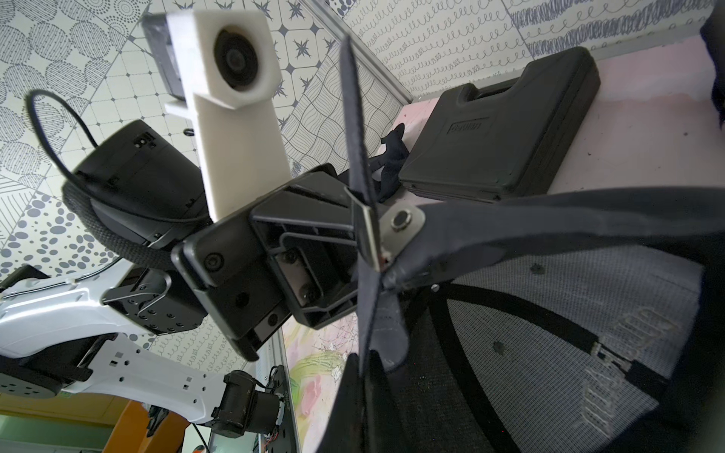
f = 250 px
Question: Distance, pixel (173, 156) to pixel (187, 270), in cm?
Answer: approximately 9.5 centimeters

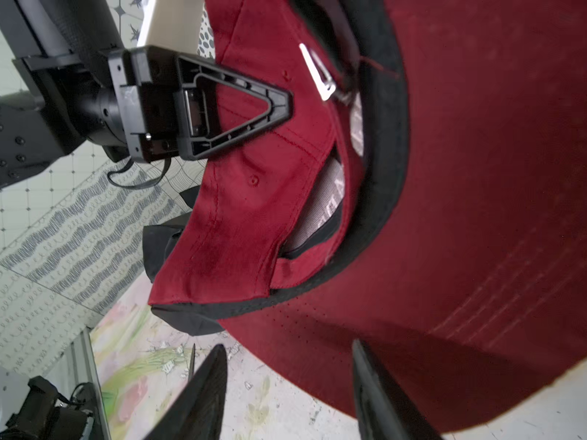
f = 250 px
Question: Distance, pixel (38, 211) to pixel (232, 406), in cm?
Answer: approximately 61.8 centimeters

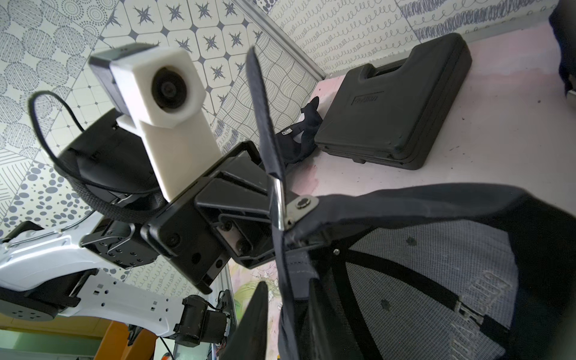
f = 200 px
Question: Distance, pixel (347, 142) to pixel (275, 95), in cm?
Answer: approximately 46.3 centimeters

